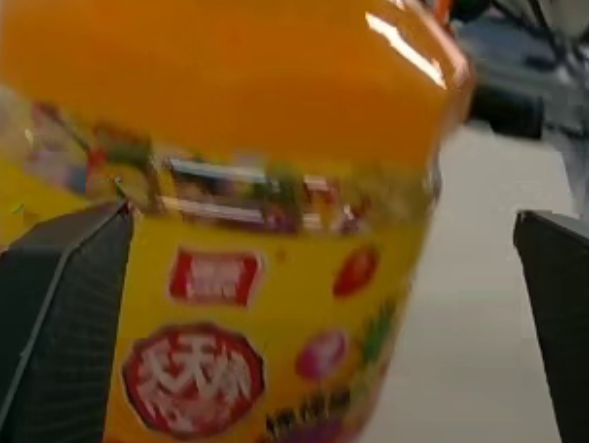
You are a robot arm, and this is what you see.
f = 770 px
Measured from the camera, point (14, 288) is 72 millimetres away.
Seen from the camera, point (317, 146) lies at a depth of 156 millimetres.
From the lens, point (401, 245) is about 181 millimetres away.
From where the picture was taken, point (350, 212) is about 166 millimetres away.
Judging by eye, point (300, 241) is 163 millimetres from the camera.
